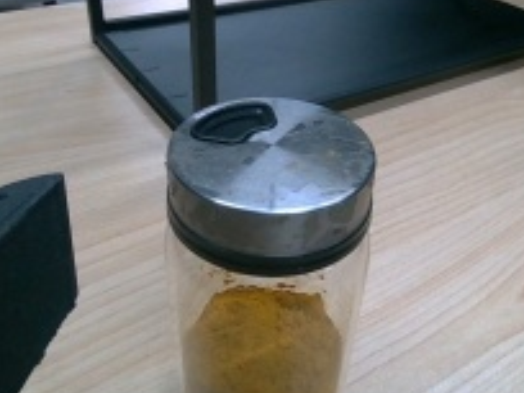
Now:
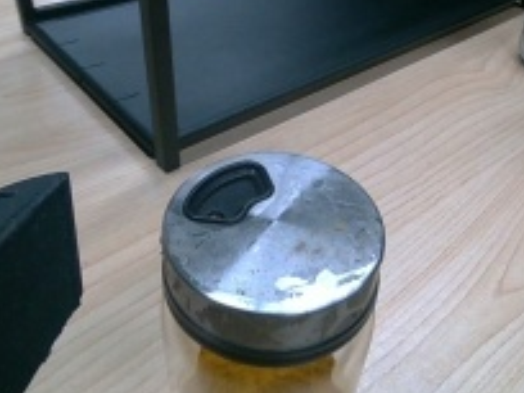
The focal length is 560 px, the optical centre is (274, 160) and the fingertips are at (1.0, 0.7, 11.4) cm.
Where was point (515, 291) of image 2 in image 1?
out of view
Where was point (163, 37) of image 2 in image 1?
[207, 18]
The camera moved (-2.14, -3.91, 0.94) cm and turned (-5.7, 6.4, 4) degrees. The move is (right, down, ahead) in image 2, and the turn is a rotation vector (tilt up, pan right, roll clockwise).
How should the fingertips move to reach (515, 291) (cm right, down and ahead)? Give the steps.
Match in image 1: out of view, so can't triangulate
Depth ≈ 31.0 cm
Right of the camera = (x - centre x) × depth / focal length = (515 - 274) × 31.0 / 560 = 13.3 cm
Down from the camera = (y - centre y) × depth / focal length = (291 - 160) × 31.0 / 560 = 7.3 cm
Offset = (right, down, depth) - fingertips = (13.3, 7.3, 31.0) - (1.0, 0.7, 11.4) = (12.3, 6.6, 19.6) cm
Between the fingers? no
